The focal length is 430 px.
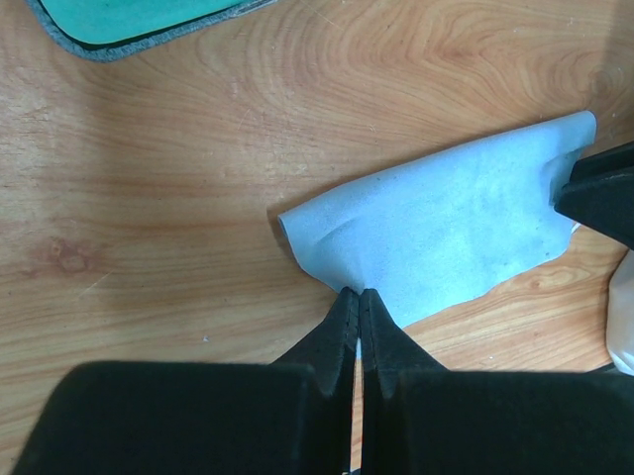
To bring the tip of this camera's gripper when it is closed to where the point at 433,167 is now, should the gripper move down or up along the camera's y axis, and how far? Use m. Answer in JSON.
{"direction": "up", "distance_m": 0.044}

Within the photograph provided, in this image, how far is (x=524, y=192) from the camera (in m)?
0.16

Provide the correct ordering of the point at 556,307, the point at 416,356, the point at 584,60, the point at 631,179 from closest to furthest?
the point at 416,356, the point at 631,179, the point at 584,60, the point at 556,307

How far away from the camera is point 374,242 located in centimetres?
14.4

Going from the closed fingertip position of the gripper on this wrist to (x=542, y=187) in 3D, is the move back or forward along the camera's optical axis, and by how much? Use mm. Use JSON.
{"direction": "forward", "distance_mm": 19}

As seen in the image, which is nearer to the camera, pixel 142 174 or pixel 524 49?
pixel 142 174

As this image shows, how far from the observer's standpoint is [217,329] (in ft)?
0.45

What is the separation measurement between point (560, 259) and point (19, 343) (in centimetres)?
21.0

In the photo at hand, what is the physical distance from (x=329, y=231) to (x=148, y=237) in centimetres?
5.2

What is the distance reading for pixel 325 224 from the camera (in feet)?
0.44

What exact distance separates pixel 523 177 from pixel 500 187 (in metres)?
0.01

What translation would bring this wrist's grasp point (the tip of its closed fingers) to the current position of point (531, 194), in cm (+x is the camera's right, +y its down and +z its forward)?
(7.2, -3.8, 1.8)

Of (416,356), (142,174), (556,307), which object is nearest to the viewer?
(416,356)

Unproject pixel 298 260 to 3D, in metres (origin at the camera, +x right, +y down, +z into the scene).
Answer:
(-0.005, 0.007, 0.136)

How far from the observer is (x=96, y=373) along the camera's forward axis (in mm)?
36

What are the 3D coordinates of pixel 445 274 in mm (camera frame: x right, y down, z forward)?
(50, 14, 162)

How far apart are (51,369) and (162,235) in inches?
1.83

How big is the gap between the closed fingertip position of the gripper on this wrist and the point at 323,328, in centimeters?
4.6

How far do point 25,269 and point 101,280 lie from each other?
0.054ft

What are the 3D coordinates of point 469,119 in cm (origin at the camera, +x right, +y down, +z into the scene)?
(5.4, -4.2, 14.7)

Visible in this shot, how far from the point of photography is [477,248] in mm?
165

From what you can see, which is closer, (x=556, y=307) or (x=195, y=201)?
(x=195, y=201)

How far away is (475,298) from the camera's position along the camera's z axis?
0.17 metres

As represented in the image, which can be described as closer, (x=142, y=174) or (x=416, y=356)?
(x=416, y=356)

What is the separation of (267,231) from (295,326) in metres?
0.04

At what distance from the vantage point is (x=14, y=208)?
4.14 inches

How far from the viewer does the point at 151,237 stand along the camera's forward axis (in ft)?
0.39
